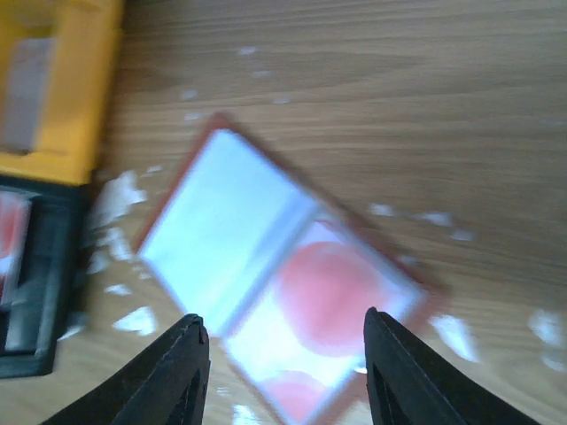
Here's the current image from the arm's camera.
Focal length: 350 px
the yellow plastic bin at (58, 43) distance along gripper axis	15.2 centimeters
the yellow plastic bin at (58, 43) left/right of gripper	Left
the yellow plastic bin at (58, 43) vertical alignment error from the gripper axis, hand camera	7.2 centimeters up
